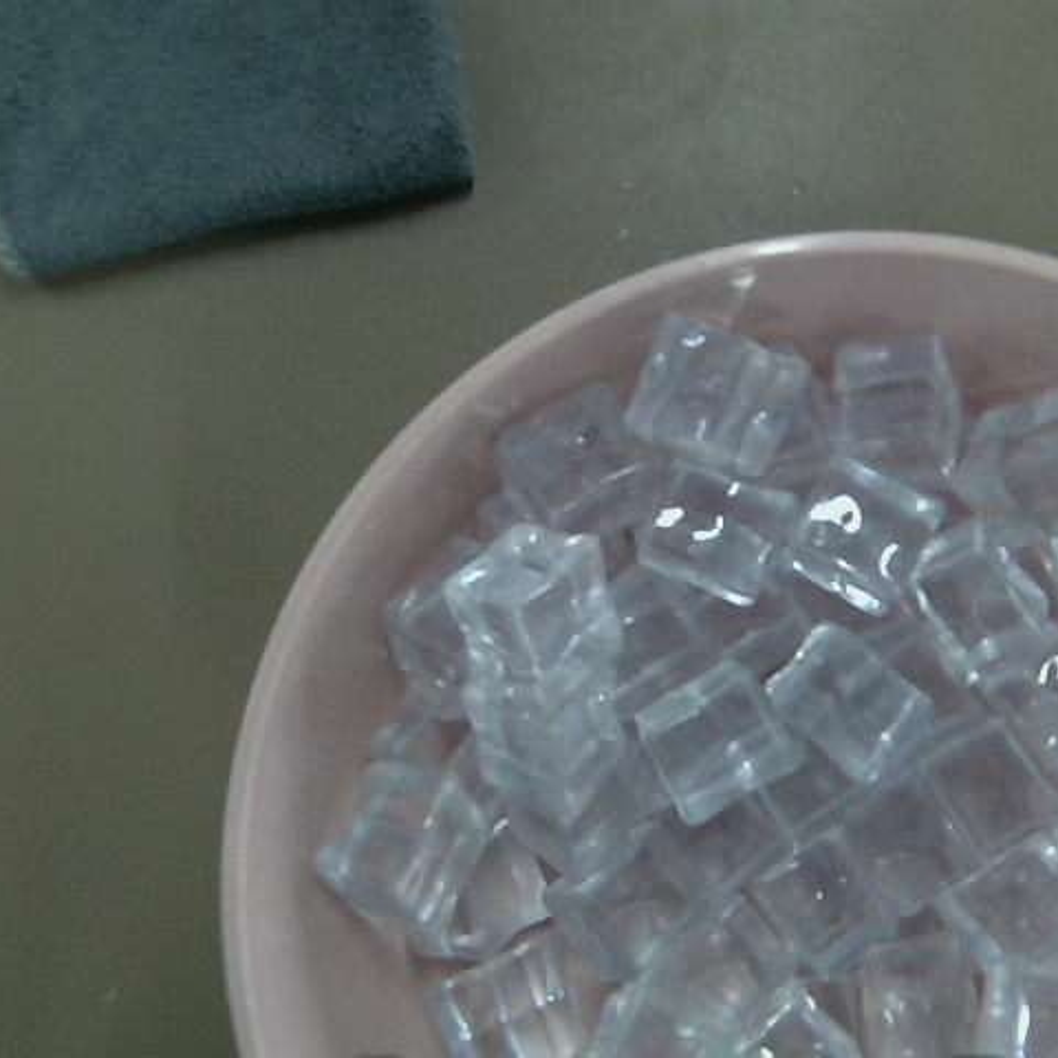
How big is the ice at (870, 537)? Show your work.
Actual size ~ 2.6 cm
Endpoints: (805, 500), (914, 563)
Apparent size = sqrt((914 - 805)**2 + (563 - 500)**2) = 126 px
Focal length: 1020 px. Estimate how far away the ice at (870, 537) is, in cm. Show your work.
Distance = focal length * actual size / apparent size = 1020 * 2.6 / 126 = 21.0 cm
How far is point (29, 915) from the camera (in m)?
0.247
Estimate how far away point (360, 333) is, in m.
0.262
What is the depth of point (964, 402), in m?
0.196
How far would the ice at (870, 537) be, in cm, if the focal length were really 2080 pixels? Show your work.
Distance = focal length * actual size / apparent size = 2080 * 2.6 / 126 = 42.9 cm
